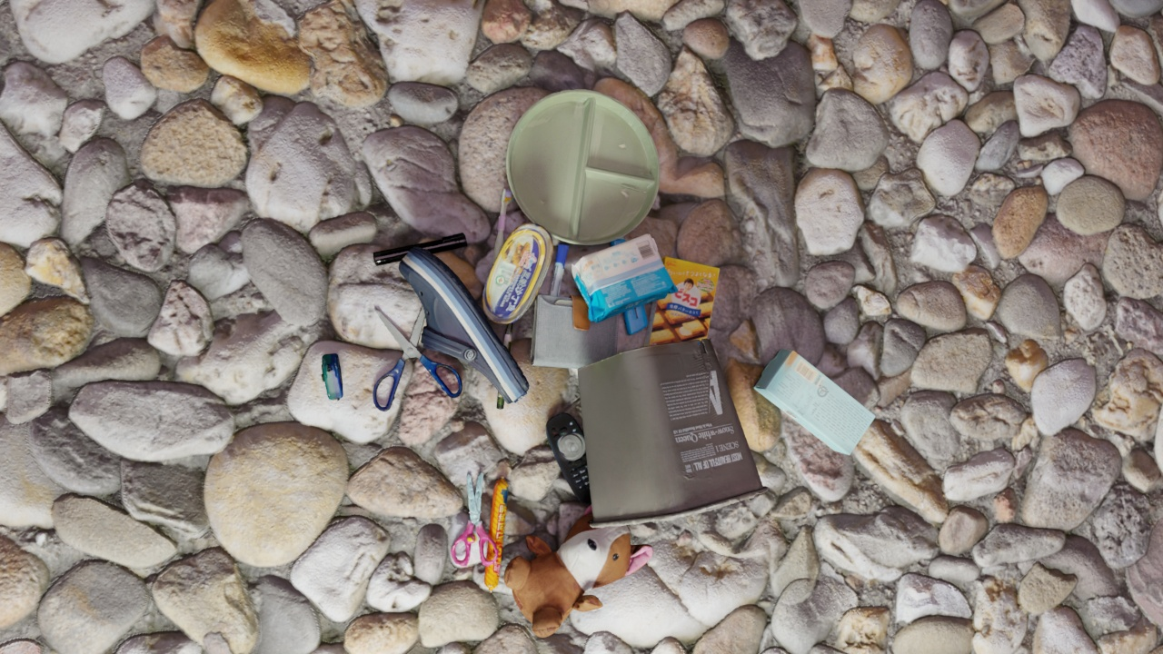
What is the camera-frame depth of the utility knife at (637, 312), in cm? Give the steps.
Edge pixels: (619, 238), (637, 333)
Actual size across the line of sight ≈ 14.3 cm
Size in the image = √((637 − 619)² + (333 − 238)²) = 97 px
Focal length ≈ 830 px
Depth = focal length × actual size / size in the image = 830 × 14.3 / 97 = 122.4 cm
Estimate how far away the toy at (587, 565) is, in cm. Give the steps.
Edge pixels: (524, 617), (650, 546)
Actual size across the line of sight ≈ 20.1 cm
Size in the image = √((650 − 524)² + (617 − 546)²) = 145 px
Depth = focal length × actual size / size in the image = 830 × 20.1 / 145 = 115.1 cm
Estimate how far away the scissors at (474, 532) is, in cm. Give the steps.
Edge pixels: (468, 473), (477, 564)
Actual size across the line of sight ≈ 12.9 cm
Size in the image = √((477 − 468)² + (564 − 473)²) = 91 px
Depth = focal length × actual size / size in the image = 830 × 12.9 / 91 = 117.7 cm
